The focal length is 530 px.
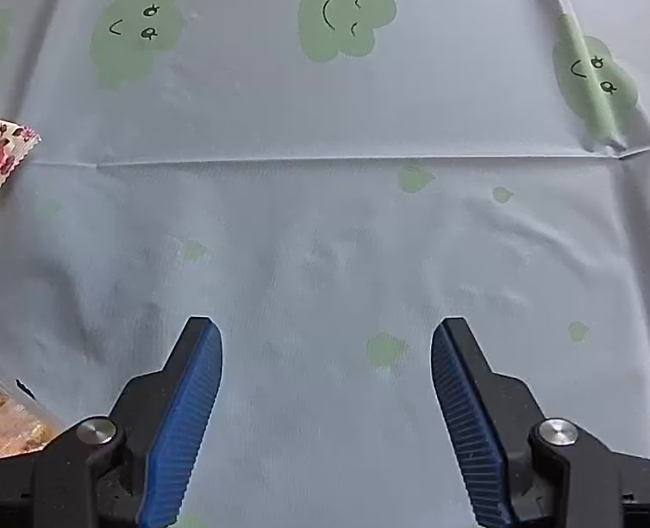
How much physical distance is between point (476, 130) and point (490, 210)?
35mm

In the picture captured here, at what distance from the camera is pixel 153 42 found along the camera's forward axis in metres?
0.214

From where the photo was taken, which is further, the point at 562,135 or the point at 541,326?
the point at 562,135

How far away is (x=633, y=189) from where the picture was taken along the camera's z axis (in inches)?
7.63

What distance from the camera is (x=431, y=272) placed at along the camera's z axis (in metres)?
0.183

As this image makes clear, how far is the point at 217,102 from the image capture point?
0.669 ft

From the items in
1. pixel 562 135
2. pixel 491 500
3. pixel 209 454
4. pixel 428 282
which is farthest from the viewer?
pixel 562 135

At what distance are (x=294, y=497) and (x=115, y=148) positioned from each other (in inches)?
5.72

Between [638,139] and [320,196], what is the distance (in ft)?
0.474

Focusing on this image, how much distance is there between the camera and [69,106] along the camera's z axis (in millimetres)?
201

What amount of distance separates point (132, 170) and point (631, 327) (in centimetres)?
20.0

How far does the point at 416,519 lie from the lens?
6.05 inches

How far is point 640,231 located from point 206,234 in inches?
6.69

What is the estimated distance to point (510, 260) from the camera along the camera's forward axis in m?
0.185

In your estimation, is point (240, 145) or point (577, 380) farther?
point (240, 145)

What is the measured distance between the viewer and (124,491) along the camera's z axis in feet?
0.233

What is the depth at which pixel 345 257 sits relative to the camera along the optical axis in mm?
184

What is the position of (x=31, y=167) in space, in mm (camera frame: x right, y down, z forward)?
(-121, -36, 191)

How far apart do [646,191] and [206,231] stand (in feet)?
0.588

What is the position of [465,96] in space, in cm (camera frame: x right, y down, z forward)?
(5.9, -6.9, 20.7)

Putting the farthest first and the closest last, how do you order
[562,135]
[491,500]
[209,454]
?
1. [562,135]
2. [209,454]
3. [491,500]

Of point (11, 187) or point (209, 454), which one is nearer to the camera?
point (209, 454)

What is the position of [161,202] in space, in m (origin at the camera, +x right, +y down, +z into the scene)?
(-0.061, -0.022, 0.189)
